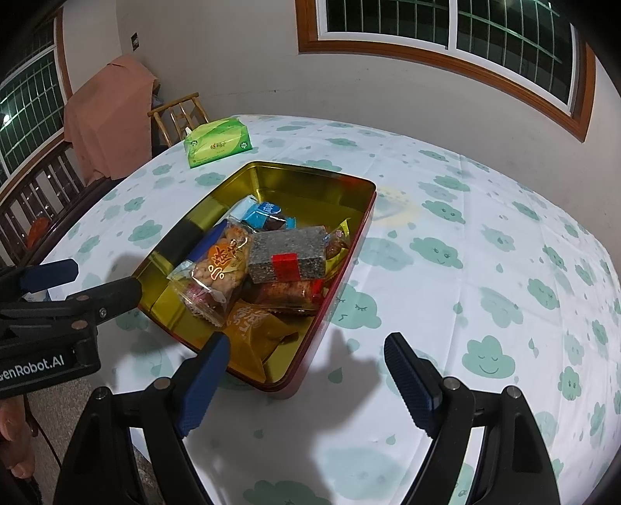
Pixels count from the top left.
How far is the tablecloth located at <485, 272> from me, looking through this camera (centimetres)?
It's roughly 22.2 centimetres from the lens.
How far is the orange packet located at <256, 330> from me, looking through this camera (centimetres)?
It's roughly 16.7 centimetres from the lens.
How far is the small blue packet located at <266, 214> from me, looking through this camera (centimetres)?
It's roughly 22.0 centimetres from the lens.
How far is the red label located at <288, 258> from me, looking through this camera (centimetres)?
It's roughly 16.9 centimetres from the lens.
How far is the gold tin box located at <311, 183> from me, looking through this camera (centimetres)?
It's roughly 28.5 centimetres from the lens.
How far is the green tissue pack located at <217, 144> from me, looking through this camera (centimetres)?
It's roughly 39.4 centimetres from the lens.
